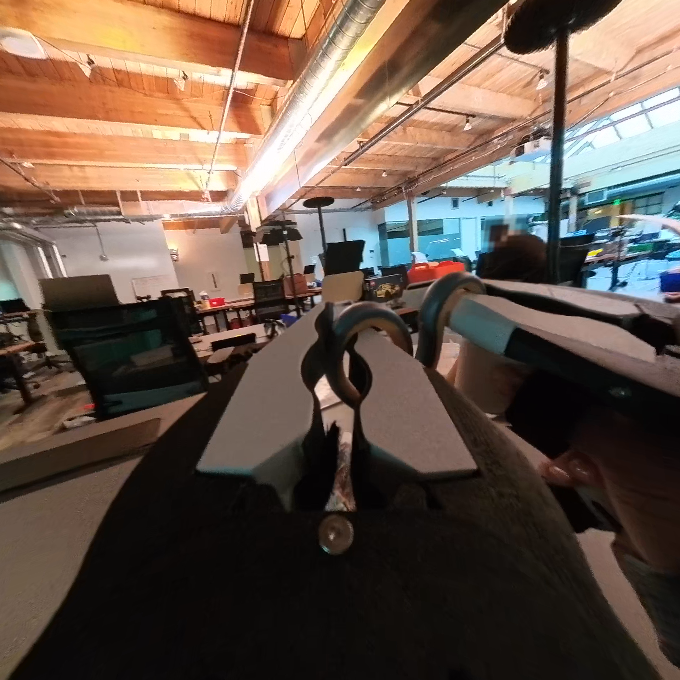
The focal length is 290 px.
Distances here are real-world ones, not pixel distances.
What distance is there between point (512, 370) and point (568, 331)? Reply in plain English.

A string stretched from point (512, 370) to point (568, 331) would measure 2.6 centimetres.

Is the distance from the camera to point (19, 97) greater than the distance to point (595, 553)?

yes

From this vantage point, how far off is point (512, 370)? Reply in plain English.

In camera coordinates, point (512, 370) has a depth of 12.4 centimetres.

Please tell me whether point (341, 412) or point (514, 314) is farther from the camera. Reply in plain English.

Depth comparison of point (341, 412) and point (514, 314): the farther is point (341, 412).

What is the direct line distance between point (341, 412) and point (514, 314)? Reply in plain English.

Point (514, 314) lies at a distance from point (341, 412) of about 34.9 centimetres.

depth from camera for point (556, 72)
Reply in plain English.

Relative to the camera, point (556, 72) sits at a depth of 117.9 centimetres.

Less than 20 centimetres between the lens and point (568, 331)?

yes

